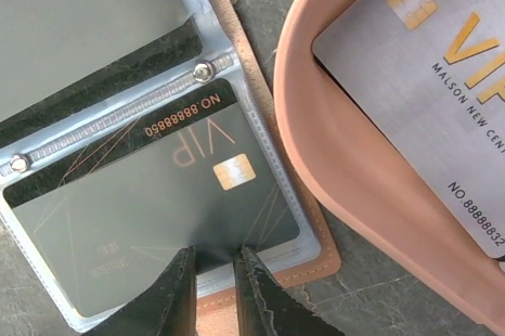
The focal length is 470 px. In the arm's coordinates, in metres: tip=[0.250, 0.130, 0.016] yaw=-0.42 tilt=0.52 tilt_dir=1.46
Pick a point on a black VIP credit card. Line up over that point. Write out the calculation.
Black VIP credit card: at (151, 197)
Spot straight below the gripper: (219, 250)
Error right in the image ≈ -0.022 m
Error up in the image ≈ 0.018 m
Image right, in the arm's axes = (cos(yaw), sin(yaw)) = (cos(-0.42), sin(-0.42)) = (0.913, -0.408)
Image up, in the arm's axes = (-sin(yaw), cos(yaw)) = (0.408, 0.913)
Move = error right · image right + error up · image up = -0.022 · (0.913, -0.408) + 0.018 · (0.408, 0.913) = (-0.013, 0.025) m
Goal = tip + move = (0.250, 0.130) + (-0.013, 0.025) = (0.237, 0.155) m
Length of the move = √((-0.013)² + 0.025²) = 0.028 m
Lined up already (within 0.02 m)? 0.028 ≥ 0.02, so no
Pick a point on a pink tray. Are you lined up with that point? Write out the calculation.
Pink tray: at (328, 149)
Spot straight below the gripper: (219, 250)
Error right in the image ≈ 0.031 m
Error up in the image ≈ 0.039 m
Image right, in the arm's axes = (cos(yaw), sin(yaw)) = (cos(-0.42), sin(-0.42)) = (0.913, -0.408)
Image up, in the arm's axes = (-sin(yaw), cos(yaw)) = (0.408, 0.913)
Move = error right · image right + error up · image up = 0.031 · (0.913, -0.408) + 0.039 · (0.408, 0.913) = (0.044, 0.023) m
Goal = tip + move = (0.250, 0.130) + (0.044, 0.023) = (0.294, 0.153) m
Length of the move = √(0.044² + 0.023²) = 0.050 m
Lined up (within 0.02 m)? 0.050 ≥ 0.02, so no
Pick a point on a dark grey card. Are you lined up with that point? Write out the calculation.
Dark grey card: at (25, 40)
Spot straight below the gripper: (219, 250)
Error right in the image ≈ -0.058 m
Error up in the image ≈ 0.065 m
Image right, in the arm's axes = (cos(yaw), sin(yaw)) = (cos(-0.42), sin(-0.42)) = (0.913, -0.408)
Image up, in the arm's axes = (-sin(yaw), cos(yaw)) = (0.408, 0.913)
Move = error right · image right + error up · image up = -0.058 · (0.913, -0.408) + 0.065 · (0.408, 0.913) = (-0.026, 0.083) m
Goal = tip + move = (0.250, 0.130) + (-0.026, 0.083) = (0.224, 0.213) m
Length of the move = √((-0.026)² + 0.083²) = 0.087 m
Lined up (within 0.02 m)? 0.087 ≥ 0.02, so no
